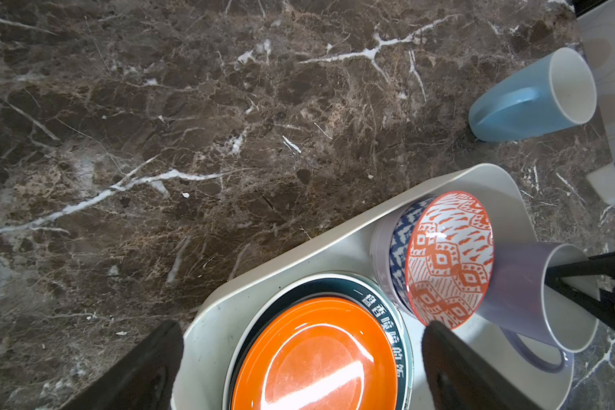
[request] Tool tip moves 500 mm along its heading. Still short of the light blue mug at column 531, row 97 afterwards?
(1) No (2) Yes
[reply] 1
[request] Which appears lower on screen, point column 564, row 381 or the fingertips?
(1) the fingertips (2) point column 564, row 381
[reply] 2
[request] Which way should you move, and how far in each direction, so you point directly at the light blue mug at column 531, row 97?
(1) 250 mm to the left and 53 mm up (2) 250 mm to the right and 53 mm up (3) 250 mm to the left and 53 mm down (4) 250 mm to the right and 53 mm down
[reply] 2
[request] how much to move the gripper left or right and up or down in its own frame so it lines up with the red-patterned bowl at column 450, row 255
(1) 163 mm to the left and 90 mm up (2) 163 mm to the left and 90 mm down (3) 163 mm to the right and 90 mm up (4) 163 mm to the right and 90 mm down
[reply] 4
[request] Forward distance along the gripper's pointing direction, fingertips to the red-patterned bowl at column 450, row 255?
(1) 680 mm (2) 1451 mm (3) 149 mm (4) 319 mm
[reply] 3
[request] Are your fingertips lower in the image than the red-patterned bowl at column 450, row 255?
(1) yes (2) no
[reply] 1
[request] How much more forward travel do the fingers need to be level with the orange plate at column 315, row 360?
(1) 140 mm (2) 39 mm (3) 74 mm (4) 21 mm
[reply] 3
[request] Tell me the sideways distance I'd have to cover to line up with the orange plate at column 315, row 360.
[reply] 14 mm to the right
